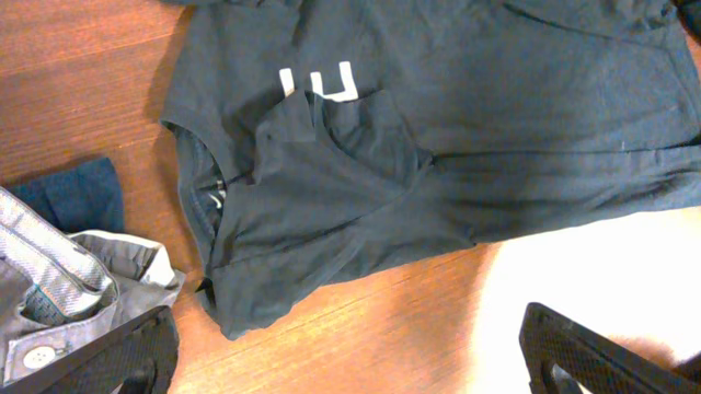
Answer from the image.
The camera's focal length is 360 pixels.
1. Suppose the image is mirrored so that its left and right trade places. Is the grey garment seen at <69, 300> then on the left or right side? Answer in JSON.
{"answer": "right"}
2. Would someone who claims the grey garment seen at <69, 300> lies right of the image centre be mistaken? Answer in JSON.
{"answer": "yes"}
